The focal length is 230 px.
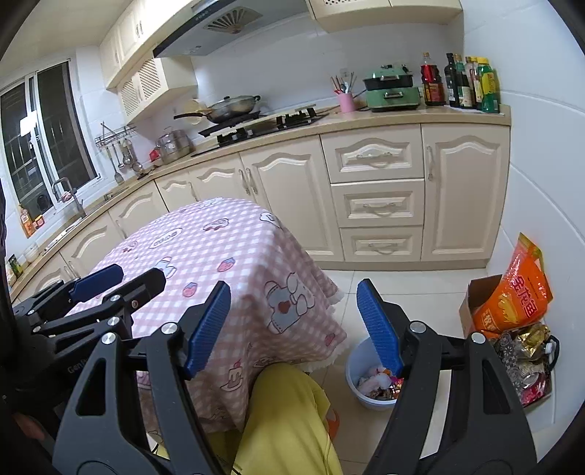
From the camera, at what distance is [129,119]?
1.49m

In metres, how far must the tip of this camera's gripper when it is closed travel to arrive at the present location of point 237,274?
0.19

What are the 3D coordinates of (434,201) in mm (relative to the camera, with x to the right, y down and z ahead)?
(592, -97, 816)

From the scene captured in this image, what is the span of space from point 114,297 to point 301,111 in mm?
1250

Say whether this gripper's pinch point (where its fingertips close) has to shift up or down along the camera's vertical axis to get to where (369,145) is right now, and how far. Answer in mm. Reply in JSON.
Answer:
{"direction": "up", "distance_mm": 342}

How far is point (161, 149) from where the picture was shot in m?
1.55

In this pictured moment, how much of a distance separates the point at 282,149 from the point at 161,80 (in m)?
1.18

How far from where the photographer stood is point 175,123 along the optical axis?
1.71m

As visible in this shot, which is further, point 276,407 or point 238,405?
point 276,407

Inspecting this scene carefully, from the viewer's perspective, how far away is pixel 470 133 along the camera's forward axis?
60.6 cm

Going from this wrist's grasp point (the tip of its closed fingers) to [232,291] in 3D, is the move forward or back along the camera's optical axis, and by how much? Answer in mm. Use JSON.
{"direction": "forward", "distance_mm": 140}

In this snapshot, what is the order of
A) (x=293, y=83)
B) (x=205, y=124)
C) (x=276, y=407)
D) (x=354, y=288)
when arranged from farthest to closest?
(x=205, y=124), (x=293, y=83), (x=354, y=288), (x=276, y=407)

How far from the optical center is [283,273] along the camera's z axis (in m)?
0.34

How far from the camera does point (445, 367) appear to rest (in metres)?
0.06

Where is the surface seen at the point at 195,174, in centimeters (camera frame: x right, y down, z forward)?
(-56.8, -29.3, 120.0)

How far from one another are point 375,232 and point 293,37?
1272mm

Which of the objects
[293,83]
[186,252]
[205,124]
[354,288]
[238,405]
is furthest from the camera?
[205,124]

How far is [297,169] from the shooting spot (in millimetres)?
973

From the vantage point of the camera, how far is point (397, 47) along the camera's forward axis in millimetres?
891

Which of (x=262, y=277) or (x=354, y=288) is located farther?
(x=354, y=288)

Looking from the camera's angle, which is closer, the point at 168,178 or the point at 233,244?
the point at 233,244

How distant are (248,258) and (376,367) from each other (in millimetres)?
698

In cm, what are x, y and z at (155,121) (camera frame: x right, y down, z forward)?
(-139.5, -104.1, 178.3)

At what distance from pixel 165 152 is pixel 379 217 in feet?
5.41

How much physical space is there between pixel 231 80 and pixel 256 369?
169.1 centimetres

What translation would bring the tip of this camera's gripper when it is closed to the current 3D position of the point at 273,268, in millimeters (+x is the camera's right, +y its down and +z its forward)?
(-31, 28, 198)

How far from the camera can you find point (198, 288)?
290 mm
